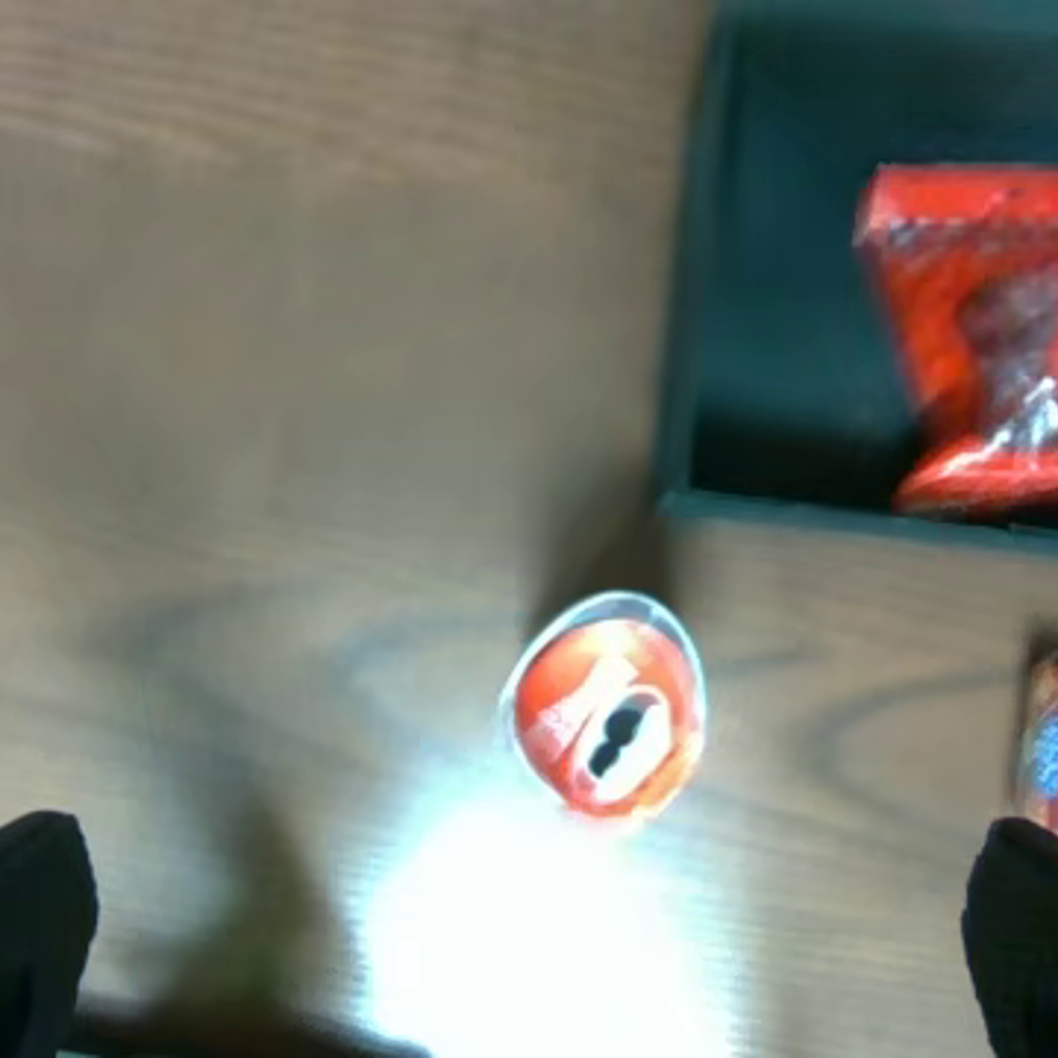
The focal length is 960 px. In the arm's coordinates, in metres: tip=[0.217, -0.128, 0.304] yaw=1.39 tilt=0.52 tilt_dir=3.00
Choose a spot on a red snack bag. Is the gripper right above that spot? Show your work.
Red snack bag: at (1006, 248)
Going straight down, the gripper lands at: (529, 667)
Error right in the image ≈ 0.186 m
Error up in the image ≈ 0.164 m
Image right, in the arm's axes = (cos(yaw), sin(yaw)) = (cos(1.39), sin(1.39)) = (0.180, 0.984)
Image up, in the arm's axes = (-sin(yaw), cos(yaw)) = (-0.984, 0.180)
Move = error right × image right + error up × image up = 0.186 × (0.180, 0.984) + 0.164 × (-0.984, 0.180) = (-0.128, 0.213) m
New position = tip + move = (0.217, -0.128) + (-0.128, 0.213) = (0.089, 0.085) m
Distance to move = √((-0.128)² + 0.213²) = 0.249 m
Lined up (within 0.02 m)? 0.249 ≥ 0.02, so no
